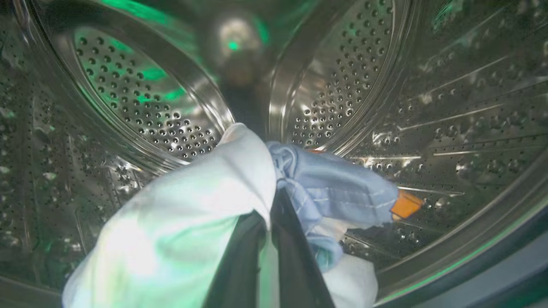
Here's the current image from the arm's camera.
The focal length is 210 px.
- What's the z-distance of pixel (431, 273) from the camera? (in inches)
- ~5.3 inches
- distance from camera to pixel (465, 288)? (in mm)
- ~112 millimetres
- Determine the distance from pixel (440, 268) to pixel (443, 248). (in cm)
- ~1.6 centimetres
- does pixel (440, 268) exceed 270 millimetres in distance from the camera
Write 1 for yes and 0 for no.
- 0
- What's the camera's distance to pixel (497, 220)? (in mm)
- ~120 millimetres
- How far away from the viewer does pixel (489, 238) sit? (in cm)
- ~11.8 centimetres
